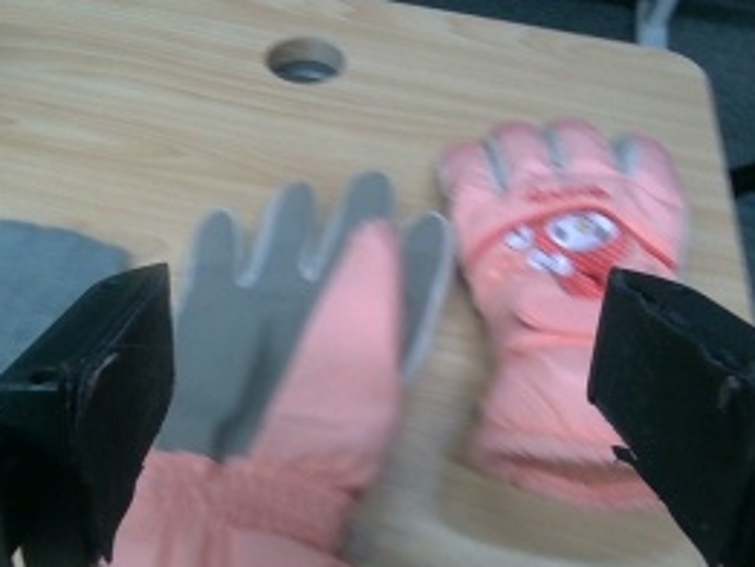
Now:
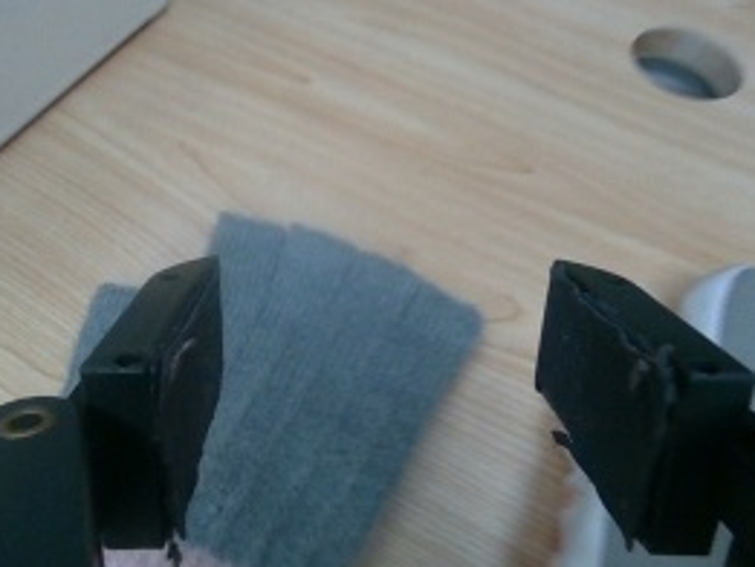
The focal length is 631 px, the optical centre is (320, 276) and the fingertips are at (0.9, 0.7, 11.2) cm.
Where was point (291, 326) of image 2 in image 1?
out of view
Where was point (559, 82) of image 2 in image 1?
[208, 89]
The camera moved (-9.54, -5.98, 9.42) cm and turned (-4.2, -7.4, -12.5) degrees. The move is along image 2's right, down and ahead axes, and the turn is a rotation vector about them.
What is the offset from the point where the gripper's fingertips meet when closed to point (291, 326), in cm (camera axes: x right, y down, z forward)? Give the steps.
Match in image 1: out of view, so can't triangulate
Depth: about 19.4 cm
Right of the camera = (x - centre x) * depth / focal length = (291 - 320) * 19.4 / 631 = -0.9 cm
Down from the camera = (y - centre y) * depth / focal length = (326 - 276) * 19.4 / 631 = 1.5 cm
Offset = (right, down, depth) - fingertips = (-0.9, 1.5, 19.4) - (0.9, 0.7, 11.2) = (-1.8, 0.8, 8.2) cm
Would closing now pinch that exact spot? no
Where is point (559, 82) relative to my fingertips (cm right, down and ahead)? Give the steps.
Match in image 1: (208, 89)
Lens distortion: small
With the camera's turn undone = (208, 89) rotated by (4.2, 7.4, 12.5) degrees = (337, 29)
Disparity in x = 337 - 559 = -222 px
Pixels from centre = 337 - 320 = 17 px
Depth = (focal length * move right - pixels from centre * move ahead) / disparity = (631 * (-9.54) - 17 * 9.42) / (-222) = (-6019.74 - 160.14) / (-222) = -6179.88 / (-222) = 27.8 cm
Right of the camera = (x - centre x) * depth / focal length = (559 - 320) * 27.8 / 631 = 10.5 cm
Down from the camera = (y - centre y) * depth / focal length = (82 - 276) * 27.8 / 631 = -8.5 cm
Offset = (right, down, depth) - fingertips = (10.5, -8.5, 27.8) - (0.9, 0.7, 11.2) = (9.6, -9.2, 16.6) cm
Would closing now pinch that exact spot? no
